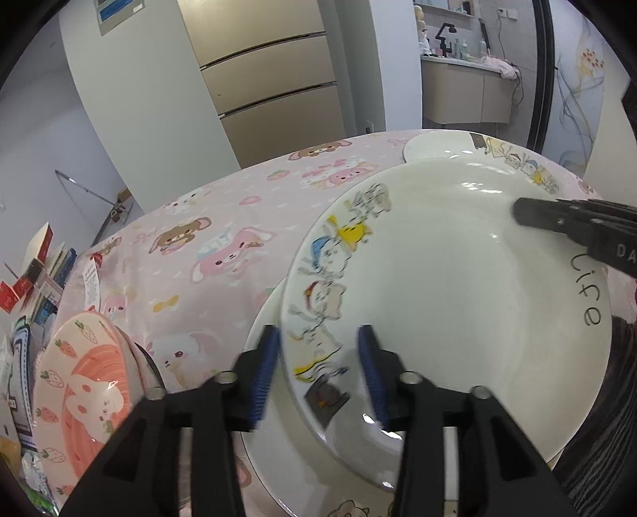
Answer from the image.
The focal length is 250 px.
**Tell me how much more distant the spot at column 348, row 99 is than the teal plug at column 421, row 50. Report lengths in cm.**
No teal plug in view

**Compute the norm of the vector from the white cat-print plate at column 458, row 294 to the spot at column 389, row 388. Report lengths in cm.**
10.0

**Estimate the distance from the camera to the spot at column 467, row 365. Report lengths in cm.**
11.8

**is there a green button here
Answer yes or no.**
No

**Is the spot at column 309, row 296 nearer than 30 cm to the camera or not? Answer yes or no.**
Yes

